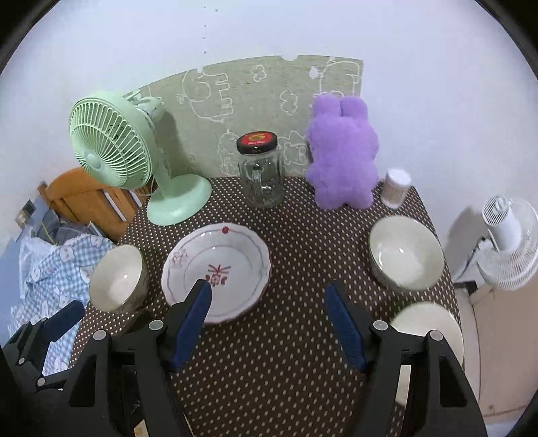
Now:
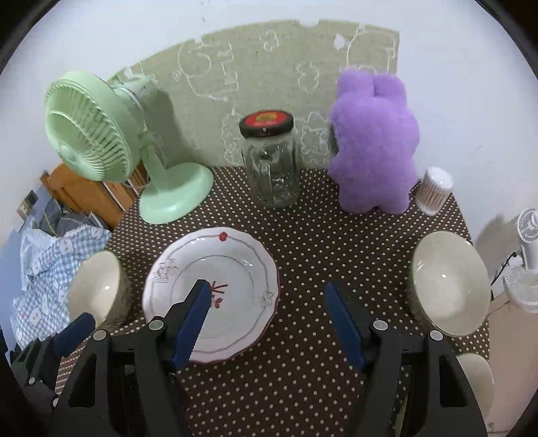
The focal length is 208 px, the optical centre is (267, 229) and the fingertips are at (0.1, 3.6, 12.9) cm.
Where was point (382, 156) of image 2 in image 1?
[349, 163]
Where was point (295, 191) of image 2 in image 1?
[280, 194]
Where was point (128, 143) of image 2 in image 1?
[150, 152]
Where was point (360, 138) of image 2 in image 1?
[331, 150]
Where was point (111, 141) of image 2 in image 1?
[136, 150]
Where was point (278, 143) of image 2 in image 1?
[266, 157]
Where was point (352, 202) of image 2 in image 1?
[326, 201]
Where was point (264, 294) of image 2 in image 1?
[260, 269]
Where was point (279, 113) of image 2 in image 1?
[266, 134]
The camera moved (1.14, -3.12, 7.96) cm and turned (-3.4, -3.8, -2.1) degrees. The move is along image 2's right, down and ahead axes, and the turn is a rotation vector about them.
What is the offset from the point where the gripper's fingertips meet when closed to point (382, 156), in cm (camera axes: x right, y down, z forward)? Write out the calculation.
Same point in image 1: (349, 163)
Lens distortion: too large to triangulate
Depth by eye ≈ 22.9 cm
Right of the camera ≈ 15.1 cm
Down from the camera ≈ -9.7 cm
From the fingertips = (right, down, depth) - fingertips = (15.1, -9.7, 22.9) - (0.1, 3.6, 12.9) = (15.0, -13.3, 10.0) cm
Would closing now pinch that exact spot? no
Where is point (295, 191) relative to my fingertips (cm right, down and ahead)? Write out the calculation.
Same point in image 1: (280, 194)
Lens distortion: small
Without the rotation = (280, 194) rotated by (3.4, 3.8, 2.1) degrees = (296, 182)
Parallax in y = 182 - 191 = -9 px, too small to triangulate
Depth by eye ≈ 31.2 cm
Right of the camera ≈ 4.4 cm
Down from the camera ≈ -5.9 cm
From the fingertips = (right, down, depth) - fingertips = (4.4, -5.9, 31.2) - (0.1, 3.6, 12.9) = (4.3, -9.5, 18.3) cm
Would closing now pinch that exact spot? no
